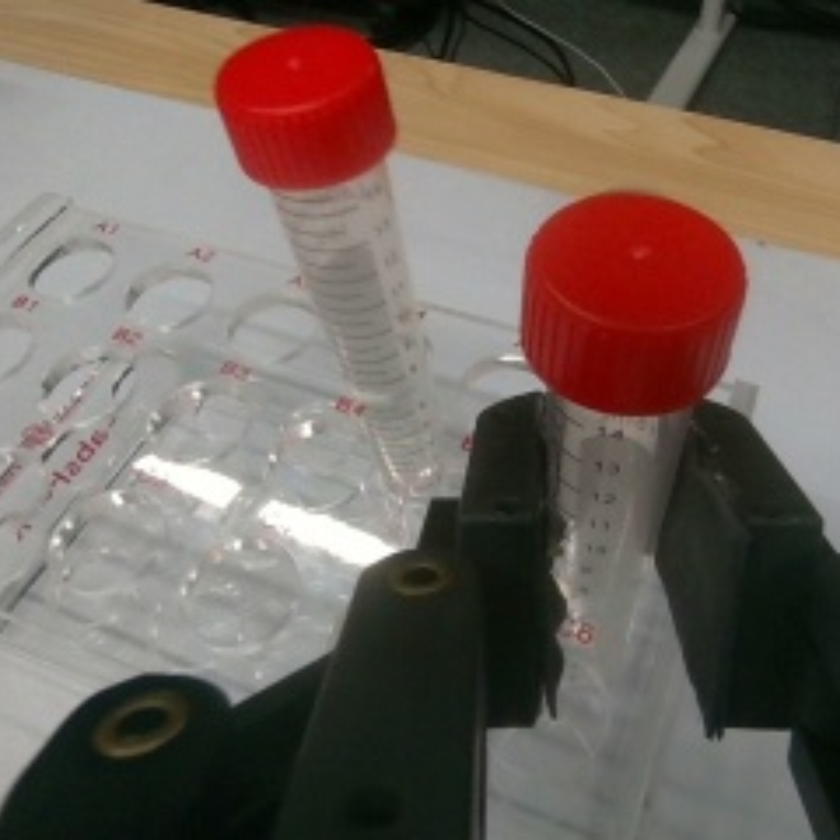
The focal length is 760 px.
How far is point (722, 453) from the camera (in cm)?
8.7
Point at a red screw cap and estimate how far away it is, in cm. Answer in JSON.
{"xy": [638, 281], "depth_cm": 6.3}
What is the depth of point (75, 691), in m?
0.174
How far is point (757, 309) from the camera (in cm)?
24.2
